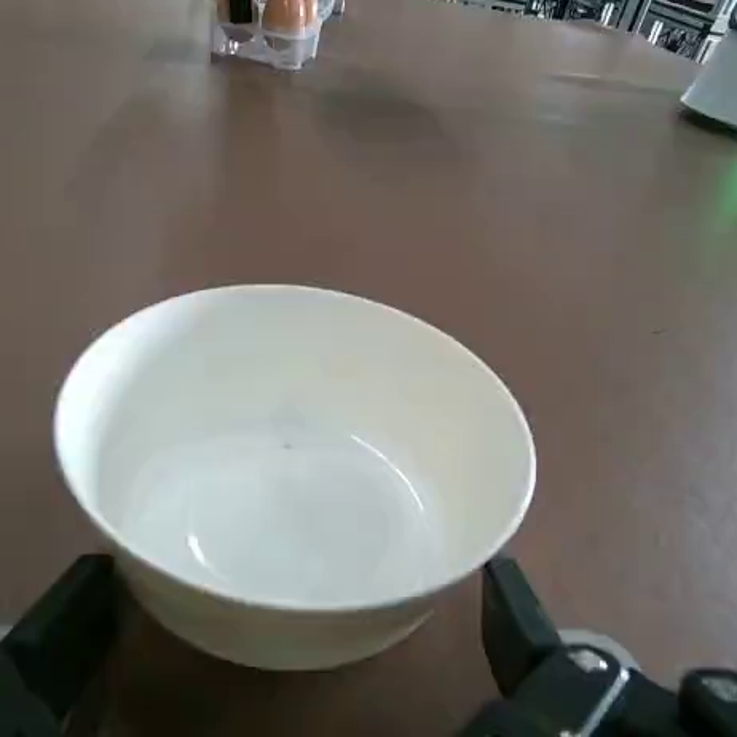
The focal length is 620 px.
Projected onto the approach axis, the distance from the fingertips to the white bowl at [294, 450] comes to 1.7 inches.
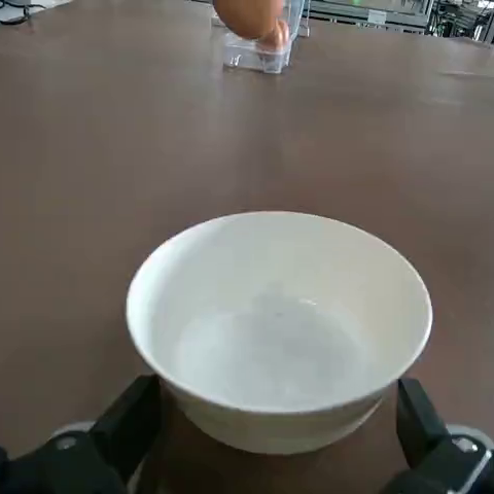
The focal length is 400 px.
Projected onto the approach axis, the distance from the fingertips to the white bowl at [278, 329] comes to 1.4 inches.
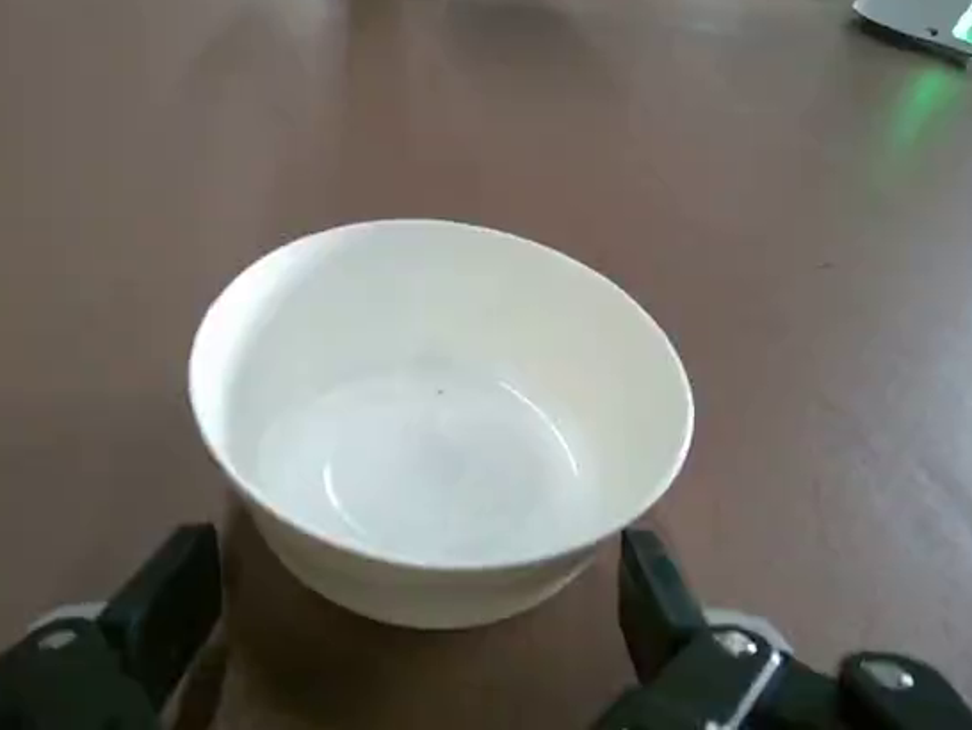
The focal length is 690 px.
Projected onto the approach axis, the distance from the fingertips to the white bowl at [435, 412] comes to 1.8 inches.
